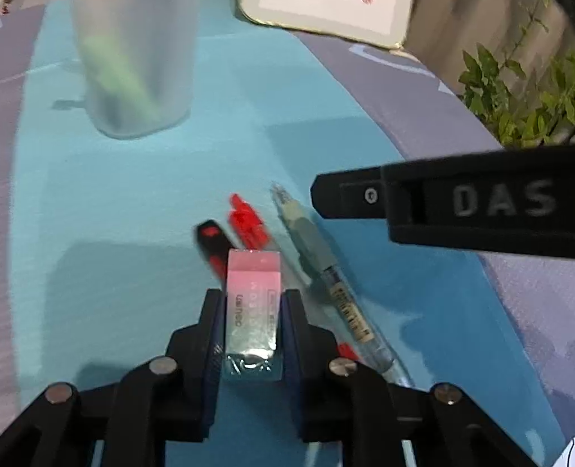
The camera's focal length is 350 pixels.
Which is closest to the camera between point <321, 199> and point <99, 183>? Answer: point <321, 199>
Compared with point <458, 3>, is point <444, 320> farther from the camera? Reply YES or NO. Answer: NO
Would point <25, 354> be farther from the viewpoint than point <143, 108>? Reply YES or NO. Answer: NO
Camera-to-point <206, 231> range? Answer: around 6.0 inches
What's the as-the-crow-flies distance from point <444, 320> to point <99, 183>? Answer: around 7.8 inches
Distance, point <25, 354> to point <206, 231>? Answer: around 3.9 inches
